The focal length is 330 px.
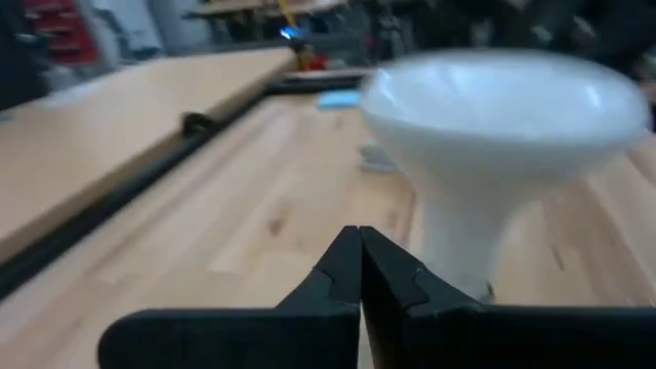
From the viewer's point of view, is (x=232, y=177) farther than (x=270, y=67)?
No

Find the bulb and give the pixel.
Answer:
[492, 134]

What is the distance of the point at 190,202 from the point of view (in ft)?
1.275

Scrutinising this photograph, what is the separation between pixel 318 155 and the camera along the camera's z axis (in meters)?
0.441

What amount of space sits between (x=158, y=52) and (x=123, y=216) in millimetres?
4165

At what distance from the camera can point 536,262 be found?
0.249 m

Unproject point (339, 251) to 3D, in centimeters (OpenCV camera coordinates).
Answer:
(0.2, 1.6, 8.4)

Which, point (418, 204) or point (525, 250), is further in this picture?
point (418, 204)

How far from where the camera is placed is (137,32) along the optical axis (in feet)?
11.800

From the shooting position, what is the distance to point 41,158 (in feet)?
1.905

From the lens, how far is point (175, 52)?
153.60 inches

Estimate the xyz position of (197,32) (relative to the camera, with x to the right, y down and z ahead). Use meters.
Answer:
(-1.499, -1.748, 3.702)

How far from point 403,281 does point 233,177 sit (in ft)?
1.248

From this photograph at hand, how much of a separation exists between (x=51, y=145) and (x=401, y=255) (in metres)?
0.778

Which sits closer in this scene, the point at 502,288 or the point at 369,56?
the point at 502,288

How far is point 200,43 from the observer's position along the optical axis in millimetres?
3765

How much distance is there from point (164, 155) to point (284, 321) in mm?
512

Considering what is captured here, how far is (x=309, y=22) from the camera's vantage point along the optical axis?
2303mm
